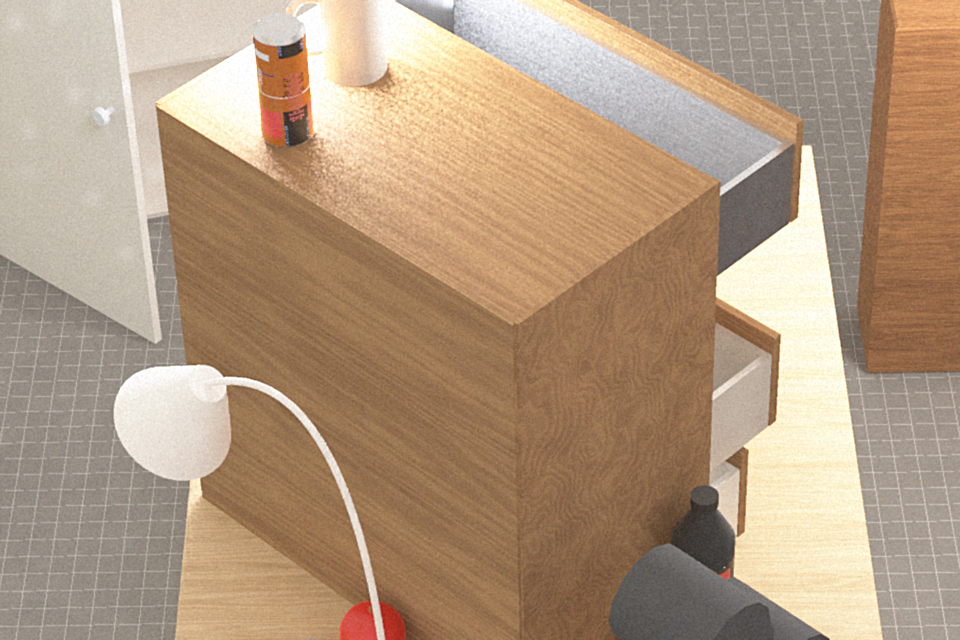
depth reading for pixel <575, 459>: 3.00 meters.
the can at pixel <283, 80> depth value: 2.95 meters.
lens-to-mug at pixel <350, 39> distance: 3.05 meters.
